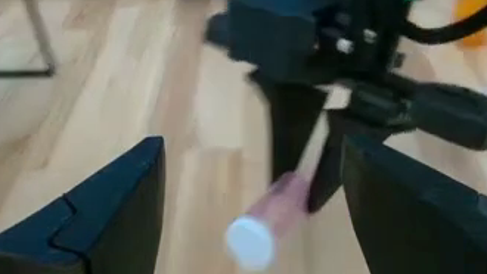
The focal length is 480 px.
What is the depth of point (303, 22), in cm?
21.1
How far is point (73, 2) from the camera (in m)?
0.61
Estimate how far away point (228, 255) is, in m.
0.31
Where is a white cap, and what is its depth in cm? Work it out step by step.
Pixel: (251, 243)
Opposite edges: (239, 219), (264, 269)
Apparent span = √((264 − 239)² + (269 − 219)²) = 56 px
Actual span ≈ 3.4 cm
Depth = focal length × actual span ÷ apparent span = 480 × 3.4 ÷ 56 = 29.1 cm
